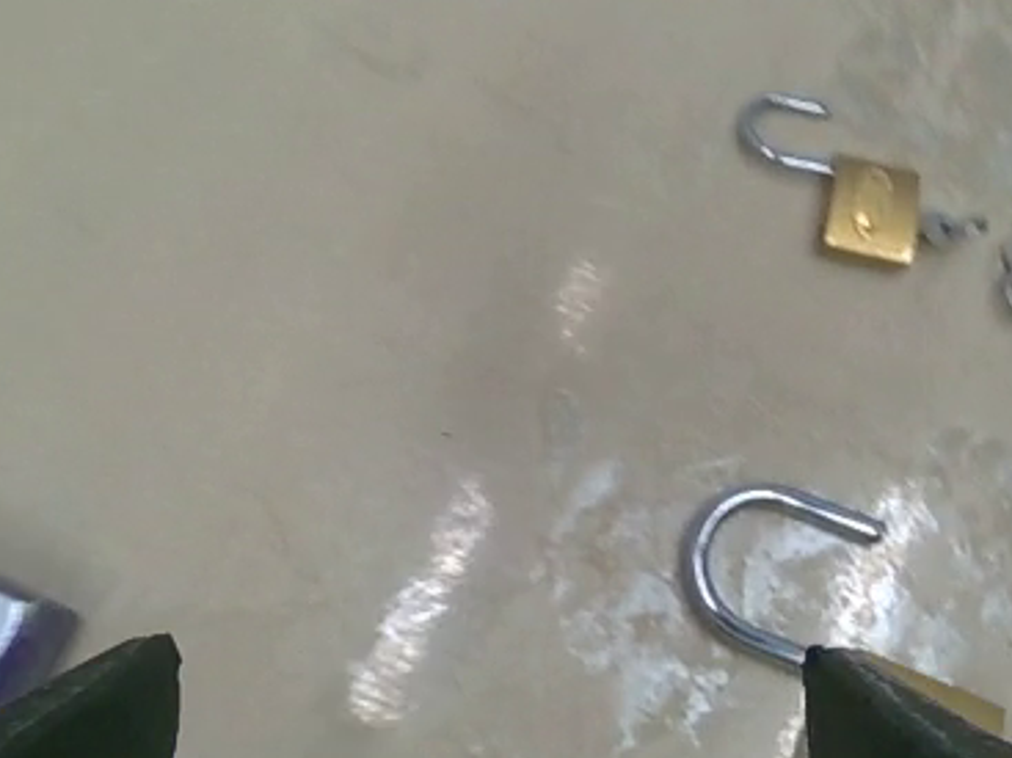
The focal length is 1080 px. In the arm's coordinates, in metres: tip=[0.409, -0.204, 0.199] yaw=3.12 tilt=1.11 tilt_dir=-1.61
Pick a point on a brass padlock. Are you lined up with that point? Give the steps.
Brass padlock: pixel (875, 219)
Going straight down, the gripper lands at: (483, 738)
Gap right in the image ≈ 0.130 m
Gap up in the image ≈ 0.174 m
Image right, in the arm's axes = (cos(yaw), sin(yaw)) = (cos(3.12), sin(3.12)) = (-1.000, 0.022)
Image up, in the arm's axes = (-sin(yaw), cos(yaw)) = (-0.022, -1.000)
Move = gap right × image right + gap up × image up = 0.130 × (-1.000, 0.022) + 0.174 × (-0.022, -1.000) = (-0.134, -0.171) m
Target = tip + move = (0.409, -0.204) + (-0.134, -0.171) = (0.275, -0.375) m
Distance to move = √((-0.134)² + (-0.171)²) = 0.217 m
Lined up (within 0.02 m)? 0.217 ≥ 0.02, so no
